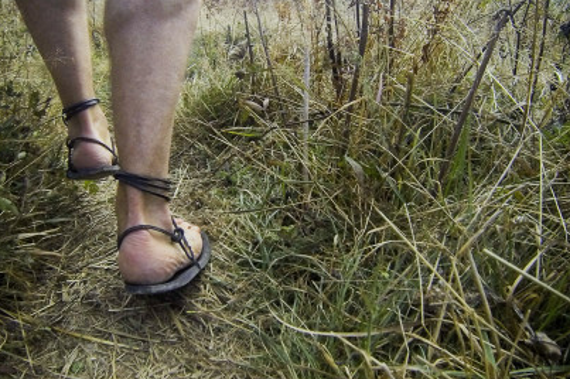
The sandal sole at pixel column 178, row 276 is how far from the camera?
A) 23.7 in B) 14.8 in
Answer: A
